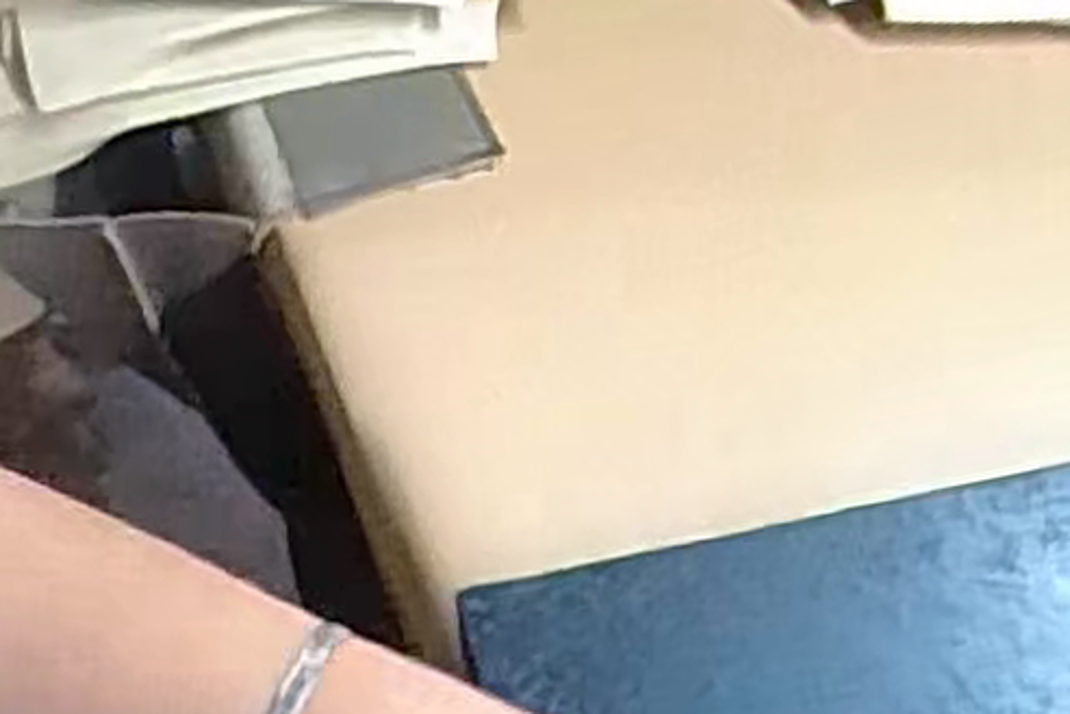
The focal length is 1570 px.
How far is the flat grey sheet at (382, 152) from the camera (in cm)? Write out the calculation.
Edges: (280, 160), (482, 107)
Real size ≈ 6.1 cm
Apparent size = √((482 - 280)² + (160 - 107)²) = 209 px
Depth = focal length · real size / apparent size = 1570 · 6.1 / 209 = 45.8 cm
